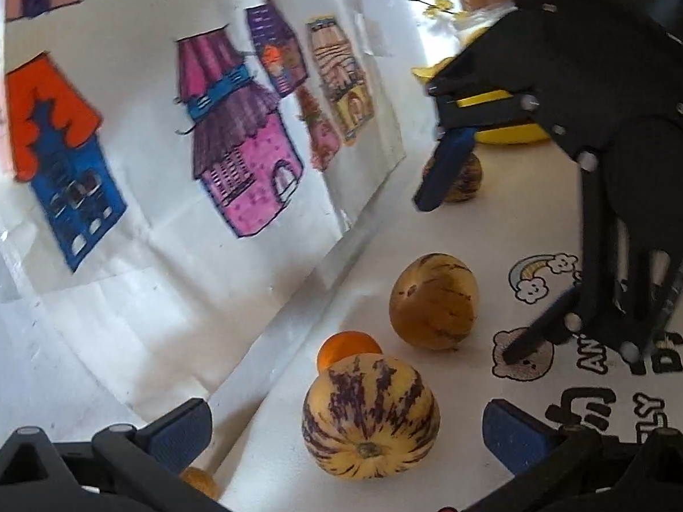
1. Scanning the photo from top to bottom, do you reach the small round fruit at (x=436, y=293) after the purple-striped melon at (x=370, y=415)?
no
2. Does a band rising from the image's bottom edge touch the purple-striped melon before it touches the small round fruit at (x=436, y=293)?
yes
